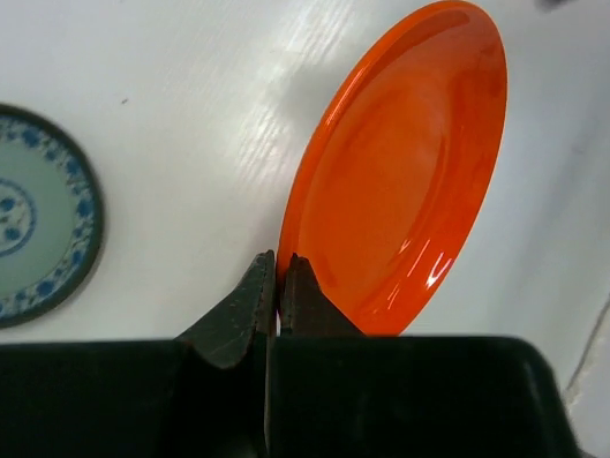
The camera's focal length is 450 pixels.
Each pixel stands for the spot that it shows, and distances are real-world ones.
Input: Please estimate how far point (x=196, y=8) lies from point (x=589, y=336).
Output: That's roughly 408 millimeters.
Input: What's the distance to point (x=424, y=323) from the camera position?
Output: Point (x=424, y=323) sits about 354 millimeters away.
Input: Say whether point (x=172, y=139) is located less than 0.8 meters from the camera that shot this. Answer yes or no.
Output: yes
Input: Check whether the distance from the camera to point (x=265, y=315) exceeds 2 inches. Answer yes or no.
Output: yes
